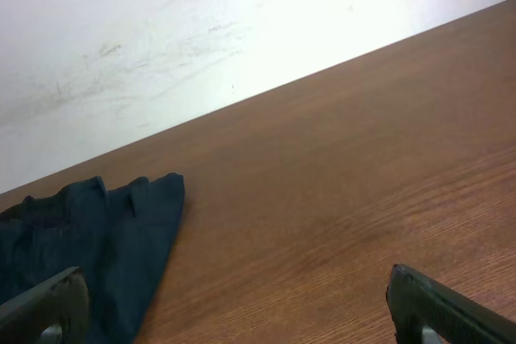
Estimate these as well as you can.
Compared with the jaws, is the dark garment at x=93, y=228 on the left or the right? Answer: Left.
how far do I still have to push forward to be even with the dark garment
Give it in inches. Answer: About 8 inches.
